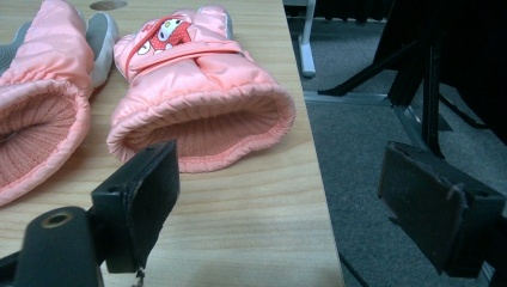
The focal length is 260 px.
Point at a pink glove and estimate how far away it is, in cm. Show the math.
Pixel: (203, 99)
Edges: (112, 127), (254, 63)
Apparent size = √((254 - 112)² + (127 - 63)²) = 156 px
Physical size ≈ 7.6 cm
Distance from the camera = focal length × physical size / apparent size = 260 × 7.6 / 156 = 12.7 cm
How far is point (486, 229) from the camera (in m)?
0.06
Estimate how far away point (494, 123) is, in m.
0.88
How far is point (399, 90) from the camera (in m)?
1.18
